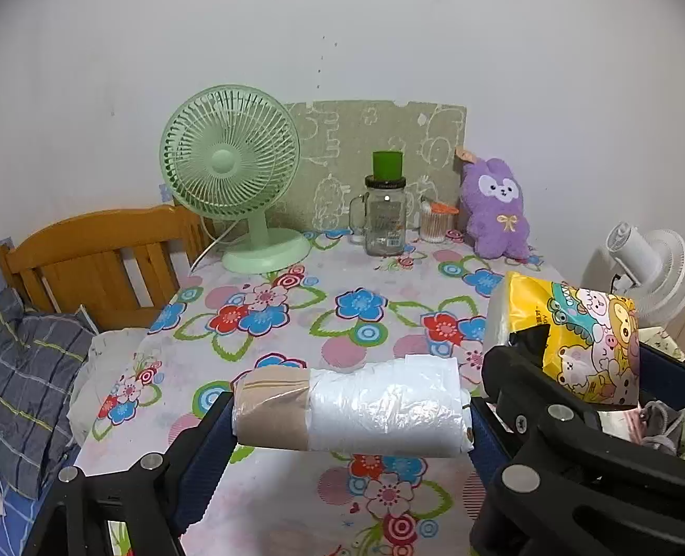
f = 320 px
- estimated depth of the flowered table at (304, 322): 0.431 m.
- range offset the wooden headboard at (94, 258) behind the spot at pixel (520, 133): 0.108 m.
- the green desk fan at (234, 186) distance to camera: 0.441 m.
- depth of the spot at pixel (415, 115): 0.592 m.
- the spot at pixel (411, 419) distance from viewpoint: 0.096 m.
